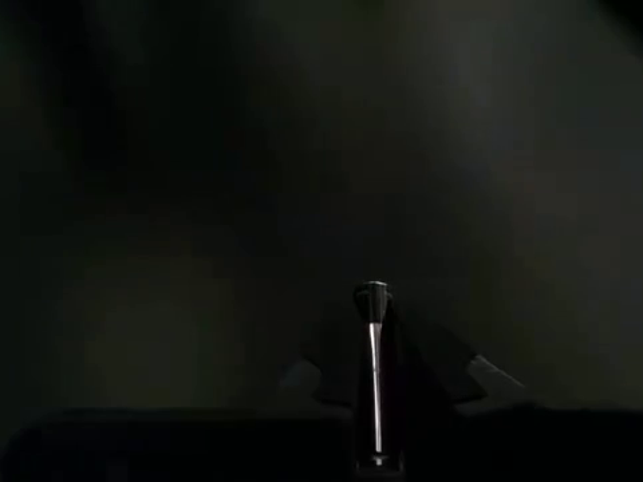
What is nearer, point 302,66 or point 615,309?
point 615,309

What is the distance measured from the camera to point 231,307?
0.513ft

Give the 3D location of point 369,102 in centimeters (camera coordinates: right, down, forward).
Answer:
(2.3, -6.6, 21.0)

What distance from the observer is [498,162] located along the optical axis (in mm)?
202

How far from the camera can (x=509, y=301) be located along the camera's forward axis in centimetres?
17.0

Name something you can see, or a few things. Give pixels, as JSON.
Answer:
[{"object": "battery", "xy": [373, 368]}]

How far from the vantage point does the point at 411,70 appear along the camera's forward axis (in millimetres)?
223

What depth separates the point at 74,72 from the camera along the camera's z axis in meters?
0.197

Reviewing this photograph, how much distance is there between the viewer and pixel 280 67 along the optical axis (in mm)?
214

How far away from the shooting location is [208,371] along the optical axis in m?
0.145

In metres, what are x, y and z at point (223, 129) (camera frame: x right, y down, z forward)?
(-0.043, -0.049, 0.192)

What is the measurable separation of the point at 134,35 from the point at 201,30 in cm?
3.2

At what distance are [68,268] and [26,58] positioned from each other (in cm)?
11.0

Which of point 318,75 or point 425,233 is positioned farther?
point 318,75

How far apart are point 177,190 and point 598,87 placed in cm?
22.5

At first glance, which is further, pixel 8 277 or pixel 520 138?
pixel 520 138

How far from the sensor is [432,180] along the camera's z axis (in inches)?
7.58
